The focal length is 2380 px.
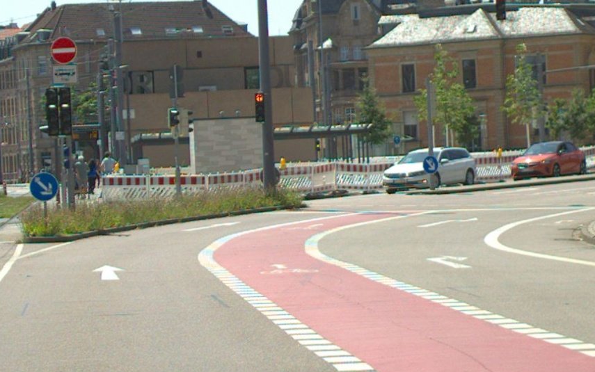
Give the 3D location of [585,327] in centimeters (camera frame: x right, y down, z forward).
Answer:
(247, 120, 2044)

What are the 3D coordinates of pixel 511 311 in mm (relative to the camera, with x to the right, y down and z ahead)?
(2067, 1203, 22989)

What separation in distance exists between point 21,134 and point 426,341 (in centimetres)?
3086

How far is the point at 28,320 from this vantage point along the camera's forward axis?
23.7 m

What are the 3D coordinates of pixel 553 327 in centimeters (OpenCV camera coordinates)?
(221, 121, 2060)

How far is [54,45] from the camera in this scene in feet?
175

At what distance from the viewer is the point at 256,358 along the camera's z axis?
18.3 meters

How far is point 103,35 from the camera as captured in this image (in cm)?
5340

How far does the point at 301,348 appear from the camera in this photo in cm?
1894

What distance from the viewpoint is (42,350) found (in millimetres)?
19663

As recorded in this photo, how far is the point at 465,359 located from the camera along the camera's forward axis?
17473mm

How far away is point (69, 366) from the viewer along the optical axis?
719 inches

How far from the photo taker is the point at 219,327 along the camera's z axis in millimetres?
22005
